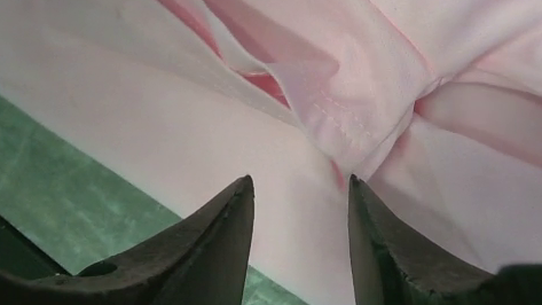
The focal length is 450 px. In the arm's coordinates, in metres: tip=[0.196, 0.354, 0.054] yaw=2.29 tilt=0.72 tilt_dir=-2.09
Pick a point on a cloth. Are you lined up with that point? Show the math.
Cloth: at (445, 32)
Going straight down, the gripper lands at: (328, 161)
Offset right in the image ≈ 0.043 m
Offset up in the image ≈ 0.051 m
Image right, in the arm's axes = (cos(yaw), sin(yaw)) = (cos(2.29), sin(2.29)) = (-0.659, 0.752)
Image up, in the arm's axes = (-sin(yaw), cos(yaw)) = (-0.752, -0.659)
Move = offset right × image right + offset up × image up = 0.043 × (-0.659, 0.752) + 0.051 × (-0.752, -0.659) = (-0.067, -0.001) m
New position = tip + move = (0.196, 0.354) + (-0.067, -0.001) = (0.129, 0.353) m
Distance to move = √((-0.067)² + (-0.001)²) = 0.067 m
Lined up (within 0.02 m)? 0.067 ≥ 0.02, so no
